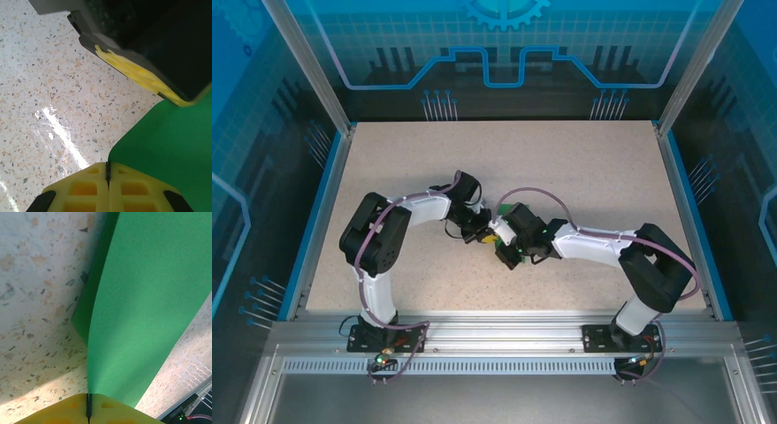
I need to move sideways to line up with the green paper @ (157, 295), and the move is 3.4 cm right.
For the arm to point straight at the green paper @ (157, 295), its up/down shift in the gripper's own frame is 3.9 cm up.
Counting only the direction the gripper points, the green paper @ (157, 295) is ahead of the jaw tips by 3.5 cm.
